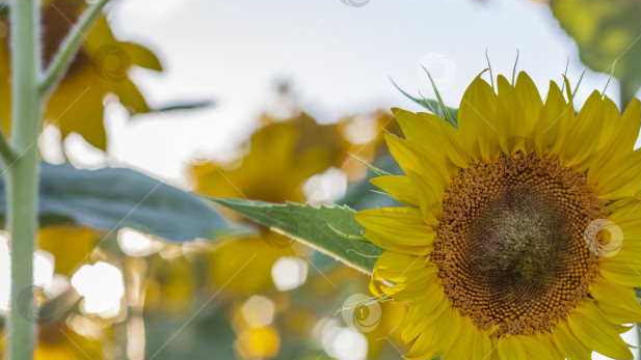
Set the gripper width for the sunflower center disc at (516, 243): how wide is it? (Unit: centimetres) 9.7 centimetres.
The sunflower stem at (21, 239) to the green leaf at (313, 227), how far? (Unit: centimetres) 23.8 centimetres.
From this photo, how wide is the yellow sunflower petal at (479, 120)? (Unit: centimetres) 1.9 centimetres.
